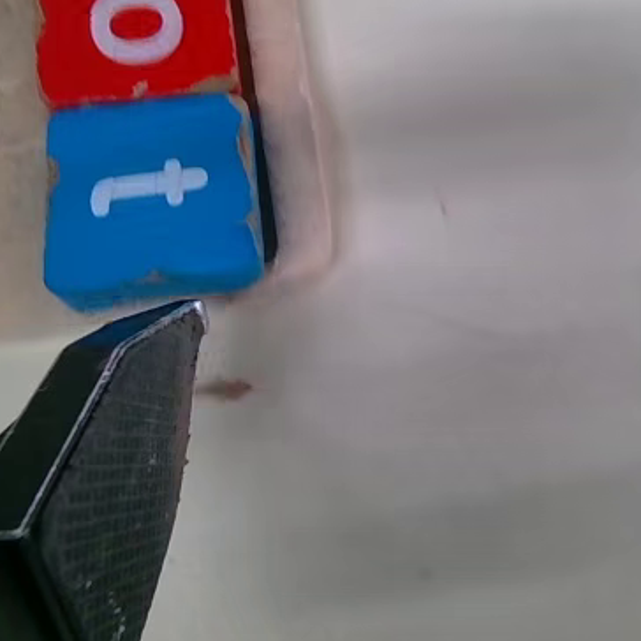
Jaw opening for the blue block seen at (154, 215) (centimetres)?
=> Around 3.1 cm
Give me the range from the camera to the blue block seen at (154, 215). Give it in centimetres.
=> Around 10.5 cm
